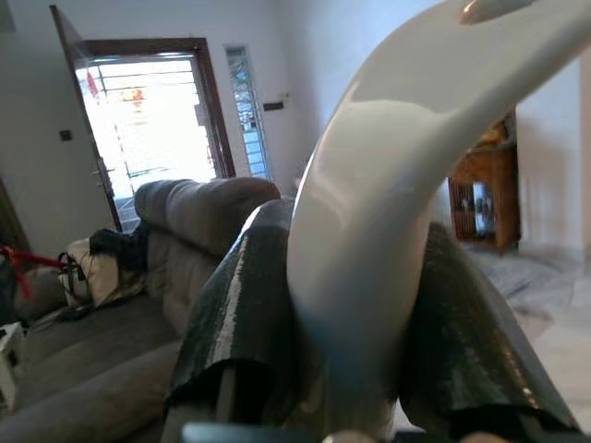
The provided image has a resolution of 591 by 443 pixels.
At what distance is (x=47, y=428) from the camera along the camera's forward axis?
0.783 metres

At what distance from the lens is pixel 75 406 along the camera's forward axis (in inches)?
32.32

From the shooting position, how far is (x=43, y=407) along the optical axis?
0.848 metres

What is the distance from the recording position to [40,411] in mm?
836

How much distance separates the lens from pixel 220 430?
6.6cm

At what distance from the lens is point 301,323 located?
60mm

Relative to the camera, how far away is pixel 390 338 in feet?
0.194

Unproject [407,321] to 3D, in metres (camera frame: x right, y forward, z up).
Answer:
(0.018, 0.060, -0.017)

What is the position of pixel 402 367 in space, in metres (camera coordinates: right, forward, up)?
(0.018, 0.063, -0.025)

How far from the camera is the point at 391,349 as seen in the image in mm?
60

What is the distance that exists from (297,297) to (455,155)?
3.7cm

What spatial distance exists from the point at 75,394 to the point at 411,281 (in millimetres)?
1041

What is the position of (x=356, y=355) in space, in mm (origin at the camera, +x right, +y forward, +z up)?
(10, 60, -22)

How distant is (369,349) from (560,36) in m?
0.058

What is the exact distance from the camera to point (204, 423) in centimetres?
6.8
